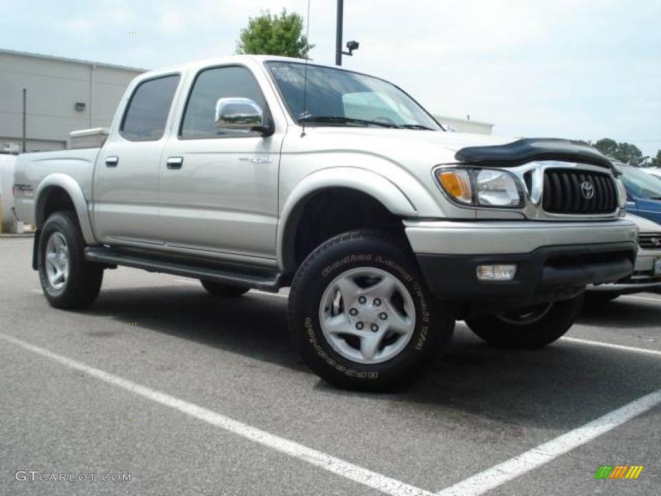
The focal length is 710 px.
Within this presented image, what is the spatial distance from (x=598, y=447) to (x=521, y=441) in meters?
0.33

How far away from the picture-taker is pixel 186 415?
352cm

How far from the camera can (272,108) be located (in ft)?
14.8

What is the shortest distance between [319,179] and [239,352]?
156 cm

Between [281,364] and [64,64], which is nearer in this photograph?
[281,364]

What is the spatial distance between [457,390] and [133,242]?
287 cm

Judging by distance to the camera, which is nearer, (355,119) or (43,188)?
(355,119)

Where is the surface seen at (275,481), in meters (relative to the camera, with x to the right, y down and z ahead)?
(-0.21, 0.90, 2.75)

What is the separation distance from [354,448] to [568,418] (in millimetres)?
1193

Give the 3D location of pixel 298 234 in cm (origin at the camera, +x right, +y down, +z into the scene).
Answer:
(-20, -9, 437)

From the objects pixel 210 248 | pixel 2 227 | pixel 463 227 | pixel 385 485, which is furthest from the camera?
pixel 2 227

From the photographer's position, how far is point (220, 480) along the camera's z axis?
9.01ft

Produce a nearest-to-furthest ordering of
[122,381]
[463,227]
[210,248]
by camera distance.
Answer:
[463,227] < [122,381] < [210,248]

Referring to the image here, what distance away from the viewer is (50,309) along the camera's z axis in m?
6.43

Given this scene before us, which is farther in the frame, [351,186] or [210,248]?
[210,248]

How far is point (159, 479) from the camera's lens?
2.75 meters

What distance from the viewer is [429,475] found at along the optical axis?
111 inches

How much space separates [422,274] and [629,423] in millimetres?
1243

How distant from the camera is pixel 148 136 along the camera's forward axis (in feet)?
18.2

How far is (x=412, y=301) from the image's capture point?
12.0 ft

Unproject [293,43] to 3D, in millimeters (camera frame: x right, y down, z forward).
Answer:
(-1402, -7715, 26938)

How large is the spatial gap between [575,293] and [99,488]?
2.65 m

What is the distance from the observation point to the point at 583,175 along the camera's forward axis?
3.91m
